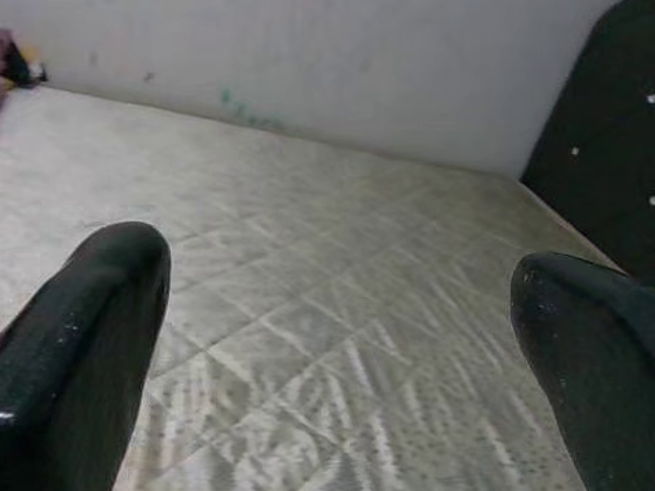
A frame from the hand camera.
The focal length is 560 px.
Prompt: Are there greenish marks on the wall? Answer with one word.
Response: Yes

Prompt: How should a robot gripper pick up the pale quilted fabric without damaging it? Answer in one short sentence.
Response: Pinch a fold or edge gently and lift slowly so the fabric doesn't tear.

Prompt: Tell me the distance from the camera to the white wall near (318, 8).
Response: 48.3 inches

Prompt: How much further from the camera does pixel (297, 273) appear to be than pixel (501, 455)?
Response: 7.7 inches

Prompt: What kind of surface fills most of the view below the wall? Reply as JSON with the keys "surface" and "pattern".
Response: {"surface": "light-coloured fabric, like a mattress or bed cover", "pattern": "quilted diamonds"}

